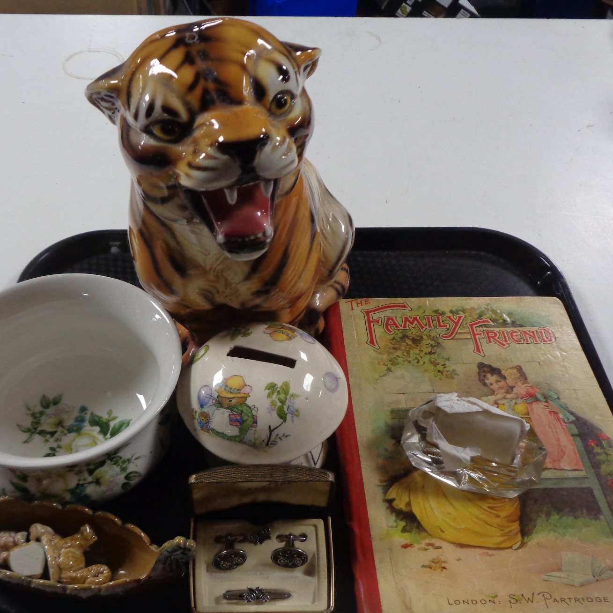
Input: Which is more close to camera, the wade longboat dish or the white chamber pot?
Output: wade longboat dish
Input: How far does the hardback book near (483, 533) sit from the wade longboat dish near (64, 520), in cm? Just the number.
Output: 25.6
Input: What is the real-world size of the clear plastic wrapping at its longest, in cm? Just the number.
Output: 9.3
Input: camera to the clear plastic wrapping distance pls
Answer in cm. Just the number.
Output: 55.8
